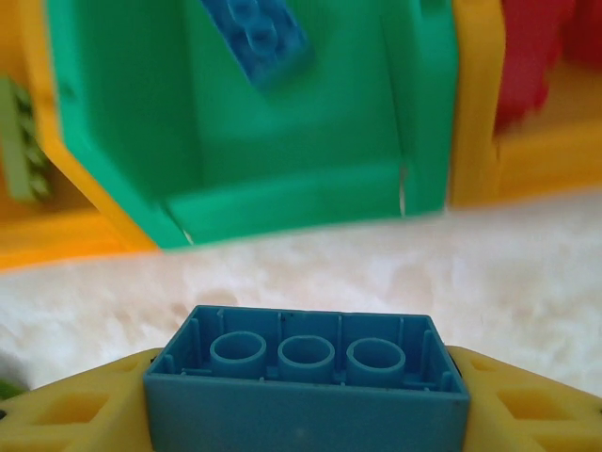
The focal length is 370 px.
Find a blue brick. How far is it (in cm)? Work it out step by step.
Position in the image: (243, 380)
Edges: (144, 379), (461, 379)
Size in the image = 461 - 144 = 317 px
Actual size ≈ 6.4 cm
Distance from the camera = focal length · actual size / size in the image = 370 · 6.4 / 317 = 7.5 cm
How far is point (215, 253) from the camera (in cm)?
19.5
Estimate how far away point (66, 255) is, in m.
0.178
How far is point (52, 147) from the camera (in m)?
0.122
